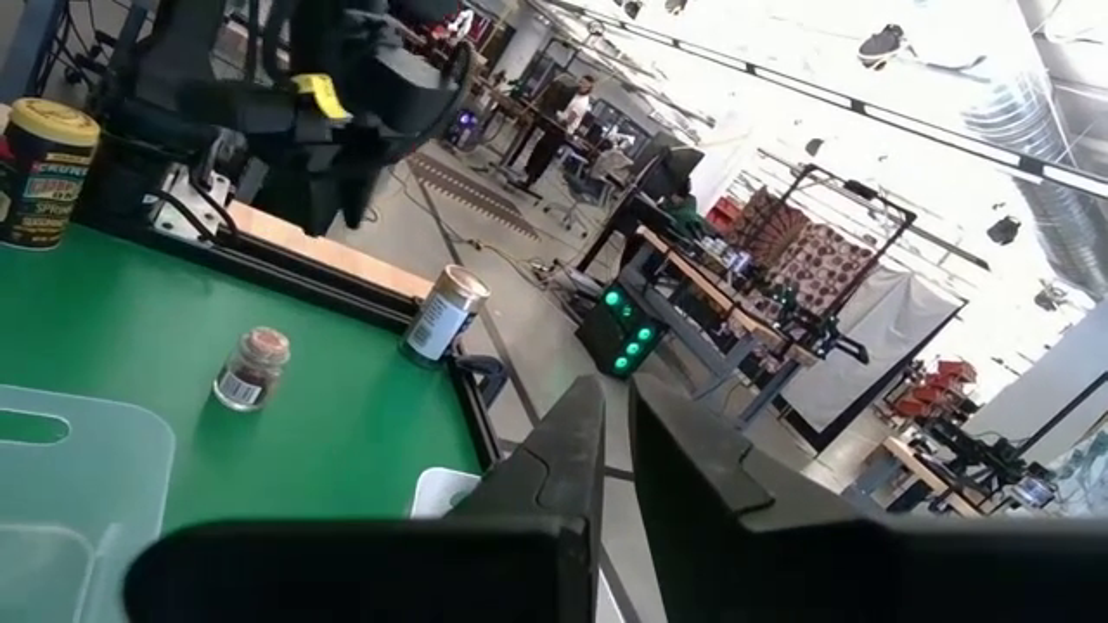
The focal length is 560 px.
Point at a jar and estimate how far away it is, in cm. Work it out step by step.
Position in the image: (253, 367)
Edge pixels: (230, 407), (276, 329)
Size in the image = √((276 − 230)² + (407 − 329)²) = 91 px
Real size ≈ 6.9 cm
Distance = focal length × real size / size in the image = 560 × 6.9 / 91 = 42.5 cm
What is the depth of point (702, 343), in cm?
357.6
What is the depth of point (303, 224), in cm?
38.4
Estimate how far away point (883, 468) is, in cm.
290.8
